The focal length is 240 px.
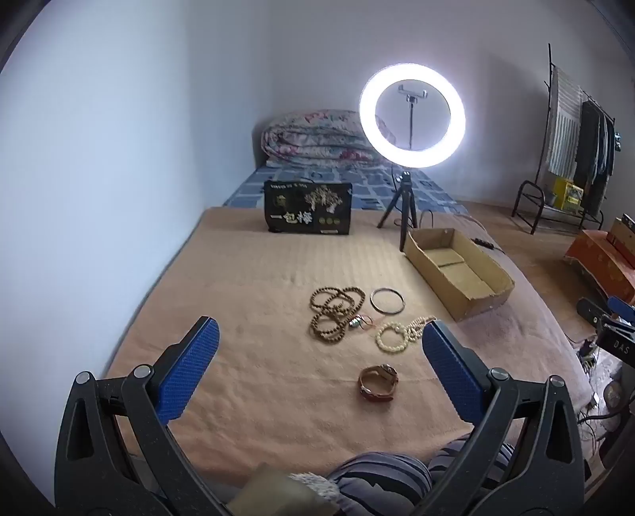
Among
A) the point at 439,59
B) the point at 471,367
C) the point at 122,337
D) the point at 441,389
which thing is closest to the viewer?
the point at 471,367

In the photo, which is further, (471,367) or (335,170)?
(335,170)

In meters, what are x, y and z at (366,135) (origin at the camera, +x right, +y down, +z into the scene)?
(0.113, -0.267, 0.519)

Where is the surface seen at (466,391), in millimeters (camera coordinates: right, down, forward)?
(53, 50, 65)

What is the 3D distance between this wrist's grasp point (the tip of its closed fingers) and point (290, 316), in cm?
31.5

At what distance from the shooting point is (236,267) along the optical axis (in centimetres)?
54.1

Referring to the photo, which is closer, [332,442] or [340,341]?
[332,442]

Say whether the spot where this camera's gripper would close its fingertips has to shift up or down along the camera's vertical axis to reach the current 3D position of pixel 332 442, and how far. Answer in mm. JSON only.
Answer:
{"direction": "down", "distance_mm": 213}

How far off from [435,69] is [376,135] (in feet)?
5.04

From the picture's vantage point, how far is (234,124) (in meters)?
0.91

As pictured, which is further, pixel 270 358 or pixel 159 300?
pixel 159 300

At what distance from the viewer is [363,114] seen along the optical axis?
0.49 metres

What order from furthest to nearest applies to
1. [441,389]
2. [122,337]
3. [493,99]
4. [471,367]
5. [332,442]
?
[493,99]
[122,337]
[441,389]
[332,442]
[471,367]

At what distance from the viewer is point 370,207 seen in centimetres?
86.6

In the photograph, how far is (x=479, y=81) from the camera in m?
1.29

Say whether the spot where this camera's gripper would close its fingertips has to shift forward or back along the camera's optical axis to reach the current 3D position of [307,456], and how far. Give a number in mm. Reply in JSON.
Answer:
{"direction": "forward", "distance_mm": 96}

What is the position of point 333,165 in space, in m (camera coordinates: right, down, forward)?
(0.087, -0.477, 1.312)

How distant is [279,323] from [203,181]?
0.56 meters

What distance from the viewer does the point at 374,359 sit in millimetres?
356

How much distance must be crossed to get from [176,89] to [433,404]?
87.0cm

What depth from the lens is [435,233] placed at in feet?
1.95

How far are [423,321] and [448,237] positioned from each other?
0.998 feet

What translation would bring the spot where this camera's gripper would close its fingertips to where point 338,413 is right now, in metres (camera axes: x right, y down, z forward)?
(0.028, 0.188, 0.150)

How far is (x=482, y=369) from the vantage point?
65 millimetres

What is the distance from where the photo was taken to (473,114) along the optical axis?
4.800ft

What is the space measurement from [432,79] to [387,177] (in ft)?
2.65

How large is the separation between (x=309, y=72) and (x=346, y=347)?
1.73m
